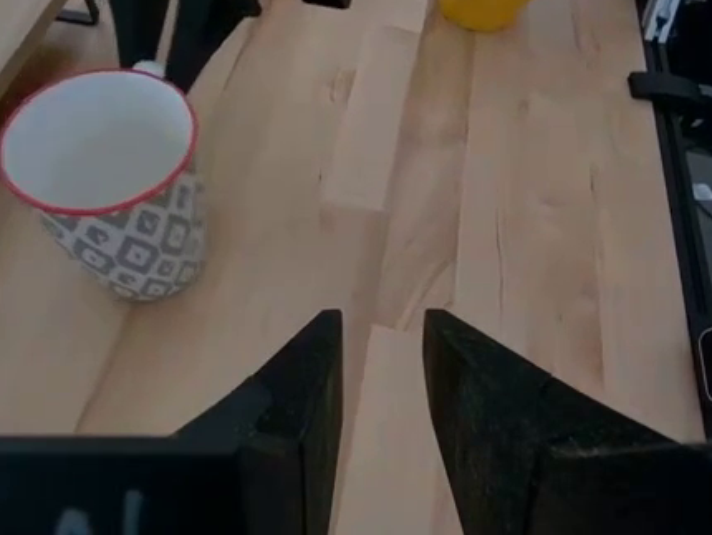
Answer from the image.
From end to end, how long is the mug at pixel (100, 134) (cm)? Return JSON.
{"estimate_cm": 11.4}

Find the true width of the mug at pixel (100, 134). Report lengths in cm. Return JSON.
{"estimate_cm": 7.0}

